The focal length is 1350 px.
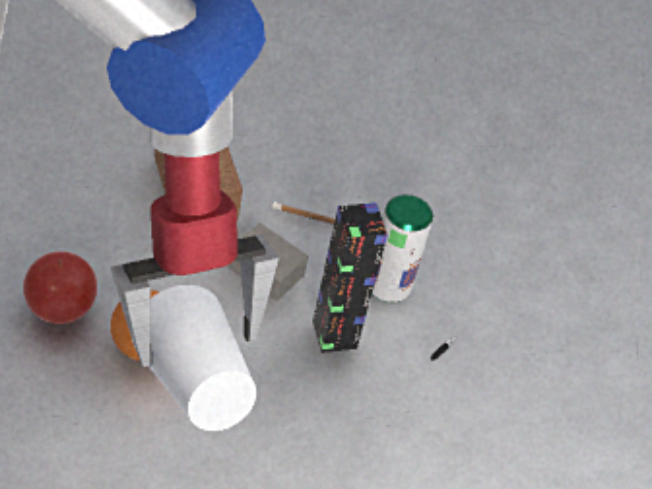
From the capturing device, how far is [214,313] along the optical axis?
3.816ft

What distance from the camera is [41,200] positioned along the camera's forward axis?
1.574 meters

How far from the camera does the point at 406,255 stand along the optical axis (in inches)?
58.28

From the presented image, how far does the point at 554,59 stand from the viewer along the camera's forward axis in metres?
1.870

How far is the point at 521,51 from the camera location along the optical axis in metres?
1.871

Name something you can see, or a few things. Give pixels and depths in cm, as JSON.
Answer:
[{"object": "cup", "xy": [198, 358], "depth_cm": 111.0}]

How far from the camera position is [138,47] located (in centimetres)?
95.2
